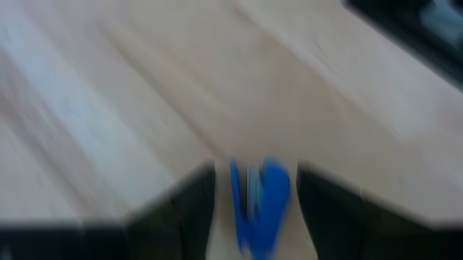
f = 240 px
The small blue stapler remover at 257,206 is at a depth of 9.9cm.
